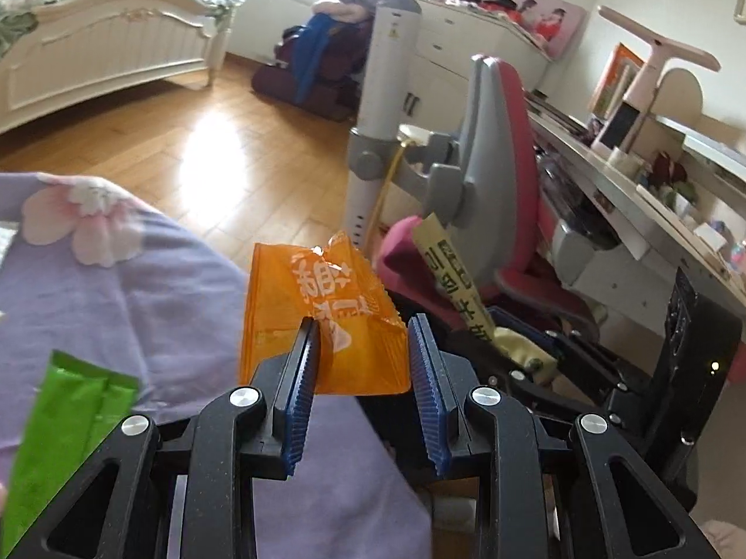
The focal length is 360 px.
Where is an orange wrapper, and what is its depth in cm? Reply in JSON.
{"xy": [321, 314], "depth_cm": 12.4}
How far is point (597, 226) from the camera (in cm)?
36.5
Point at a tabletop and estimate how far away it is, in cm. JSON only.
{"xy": [168, 285], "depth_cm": 23.3}
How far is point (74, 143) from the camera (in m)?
1.180
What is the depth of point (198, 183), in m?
1.320
